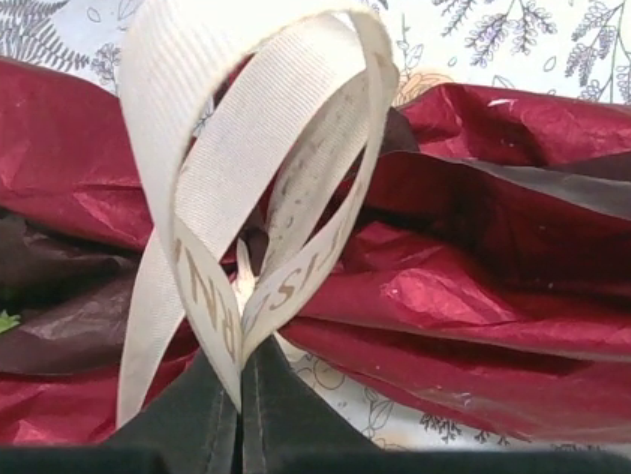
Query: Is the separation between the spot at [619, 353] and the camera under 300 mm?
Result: Yep.
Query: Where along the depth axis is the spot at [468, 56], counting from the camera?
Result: 269 mm.
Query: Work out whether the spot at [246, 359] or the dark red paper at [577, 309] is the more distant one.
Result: The dark red paper at [577, 309].
